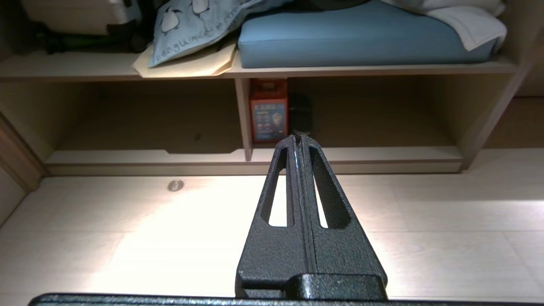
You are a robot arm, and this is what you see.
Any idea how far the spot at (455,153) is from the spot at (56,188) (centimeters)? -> I get 150.7 centimeters.
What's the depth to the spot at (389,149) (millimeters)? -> Approximately 1043 millimeters.
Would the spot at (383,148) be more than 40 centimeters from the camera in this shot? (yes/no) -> Yes
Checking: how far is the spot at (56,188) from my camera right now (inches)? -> Roughly 41.4 inches.
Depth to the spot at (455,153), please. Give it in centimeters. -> Approximately 101.5 centimeters.
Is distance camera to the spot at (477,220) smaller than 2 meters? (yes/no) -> Yes
